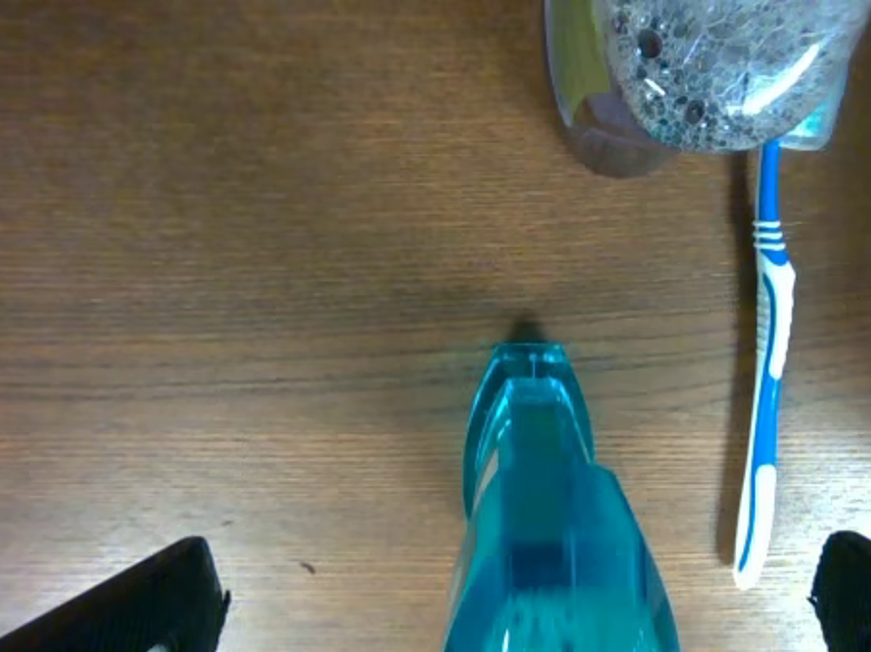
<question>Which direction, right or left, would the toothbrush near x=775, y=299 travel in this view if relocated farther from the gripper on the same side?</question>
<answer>right</answer>
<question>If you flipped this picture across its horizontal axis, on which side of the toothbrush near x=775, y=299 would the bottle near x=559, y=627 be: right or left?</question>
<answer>left</answer>
